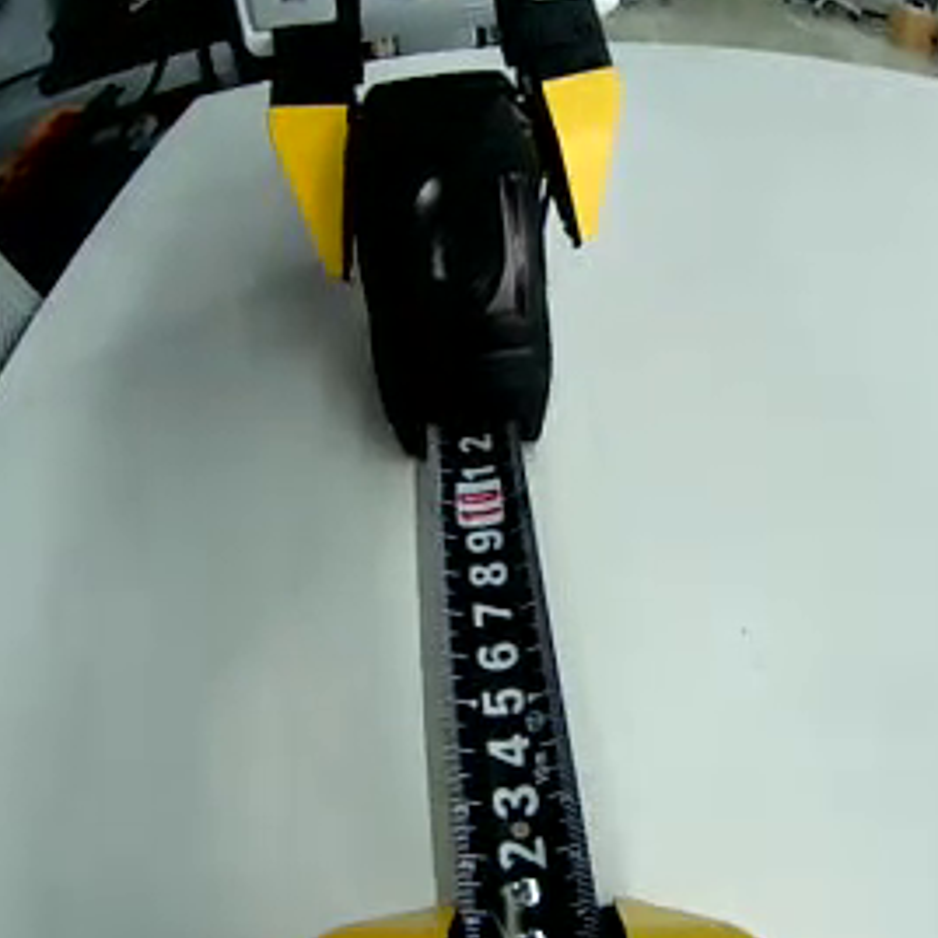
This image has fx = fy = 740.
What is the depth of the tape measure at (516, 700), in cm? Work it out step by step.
Real span ≈ 2.1 cm
Edges: (446, 712), (557, 694)
Apparent span = √((557 - 446)² + (712 - 694)²) = 112 px
Distance from the camera = focal length × real span / apparent span = 740 × 2.1 / 112 = 13.9 cm
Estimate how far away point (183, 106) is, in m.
0.75
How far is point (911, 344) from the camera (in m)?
0.22
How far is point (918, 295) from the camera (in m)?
0.24
